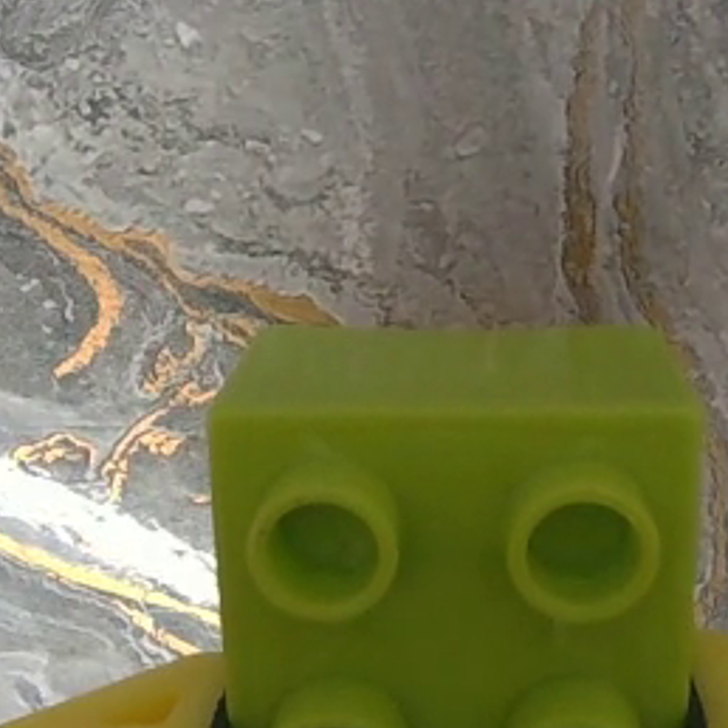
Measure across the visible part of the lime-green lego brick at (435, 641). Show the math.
Physical span ≈ 3.2 cm
Endpoints: (227, 641), (689, 641)
Span in pixels = 689 - 227 = 462 px
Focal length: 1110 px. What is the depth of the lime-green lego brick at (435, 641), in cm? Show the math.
Distance = focal length · physical span / span in pixels = 1110 · 3.2 / 462 = 7.7 cm
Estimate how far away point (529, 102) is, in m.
0.12
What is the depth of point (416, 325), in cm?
12.9
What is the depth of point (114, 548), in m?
0.14
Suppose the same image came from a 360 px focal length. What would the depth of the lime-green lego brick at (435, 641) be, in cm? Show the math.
Distance = focal length · physical span / span in pixels = 360 · 3.2 / 462 = 2.5 cm
